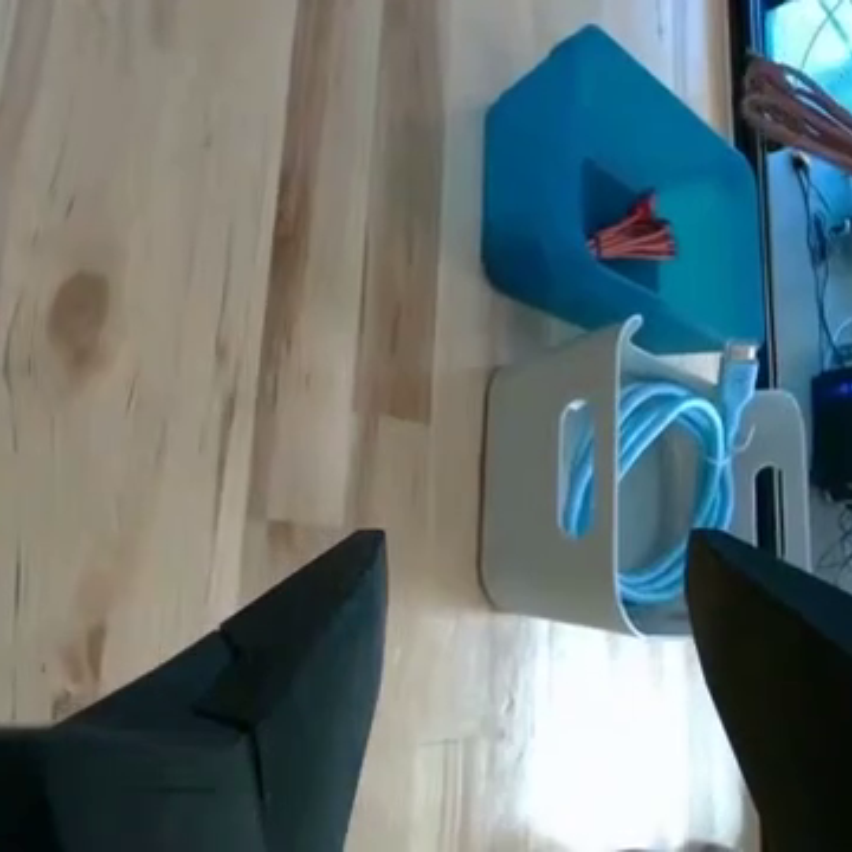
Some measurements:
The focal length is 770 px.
**Question:** Tell me the end-effector-frame translation to the blue bin near (642, 145). Give it in meters.
**Answer:** My fingers reach the blue bin near (642, 145) once I move 0.086 metres to the right, 0.053 metres up and 0.383 metres forward.

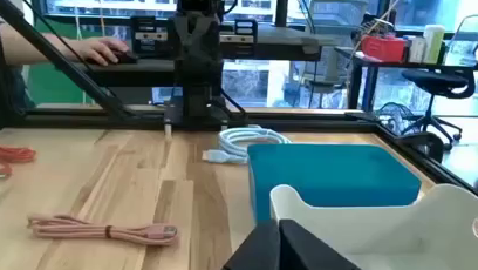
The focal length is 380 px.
**Question:** Tell me the end-effector-frame translation to the white bin near (411, 244). Give it in meters.
**Answer:** My fingers reach the white bin near (411, 244) once I move 0.159 metres to the right, 0.153 metres down and 0.241 metres forward.

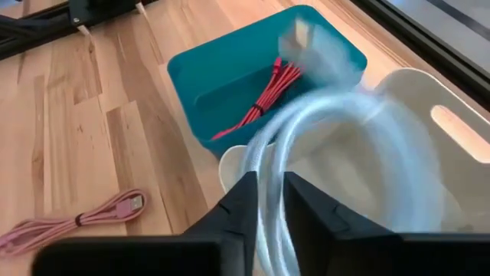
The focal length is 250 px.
**Question:** Tell me the end-effector-frame translation to the blue bin near (220, 72). Give it in meters.
**Answer:** My fingers reach the blue bin near (220, 72) once I move 0.048 metres to the left, 0.024 metres up and 0.225 metres forward.

